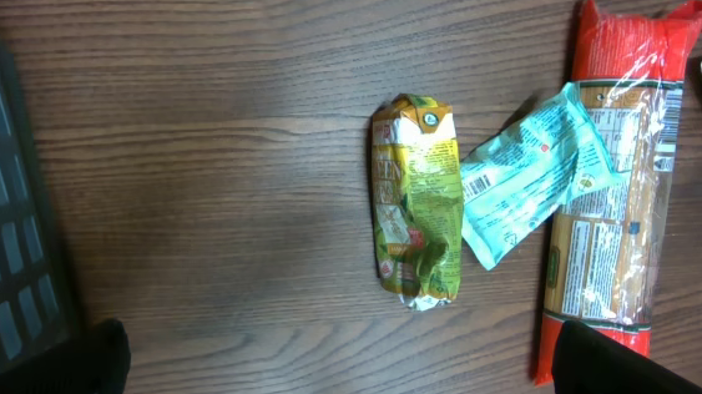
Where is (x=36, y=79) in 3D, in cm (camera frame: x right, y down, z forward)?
(-21.0, -7.9, 26.1)

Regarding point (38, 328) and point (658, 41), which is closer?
point (38, 328)

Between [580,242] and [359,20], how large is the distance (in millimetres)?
235

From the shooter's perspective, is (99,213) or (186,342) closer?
(99,213)

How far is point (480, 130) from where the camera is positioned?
31.9 cm

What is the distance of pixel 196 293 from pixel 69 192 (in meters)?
0.113

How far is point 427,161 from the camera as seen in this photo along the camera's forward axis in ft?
0.851

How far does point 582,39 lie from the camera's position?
30.8 centimetres

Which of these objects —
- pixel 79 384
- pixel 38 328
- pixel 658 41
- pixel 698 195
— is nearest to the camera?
pixel 79 384

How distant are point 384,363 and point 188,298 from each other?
0.539ft

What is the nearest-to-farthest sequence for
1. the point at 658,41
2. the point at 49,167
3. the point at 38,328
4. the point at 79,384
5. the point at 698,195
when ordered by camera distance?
the point at 79,384
the point at 38,328
the point at 49,167
the point at 658,41
the point at 698,195

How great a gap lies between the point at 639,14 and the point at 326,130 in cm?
26.6

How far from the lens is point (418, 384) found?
0.340 metres

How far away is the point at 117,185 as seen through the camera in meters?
0.278

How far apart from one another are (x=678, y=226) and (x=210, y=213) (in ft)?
1.296

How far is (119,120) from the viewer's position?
0.896 ft

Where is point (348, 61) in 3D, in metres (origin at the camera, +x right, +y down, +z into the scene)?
(-0.002, -0.098, 0.295)

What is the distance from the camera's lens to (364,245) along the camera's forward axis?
1.035 feet

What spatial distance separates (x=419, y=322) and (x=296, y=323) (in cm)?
10.0

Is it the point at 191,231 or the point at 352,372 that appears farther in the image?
the point at 352,372

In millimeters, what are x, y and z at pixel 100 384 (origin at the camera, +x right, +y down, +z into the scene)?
(-53, 40, 83)

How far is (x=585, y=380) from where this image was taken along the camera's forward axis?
0.077 meters

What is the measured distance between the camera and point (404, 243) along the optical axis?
0.945ft
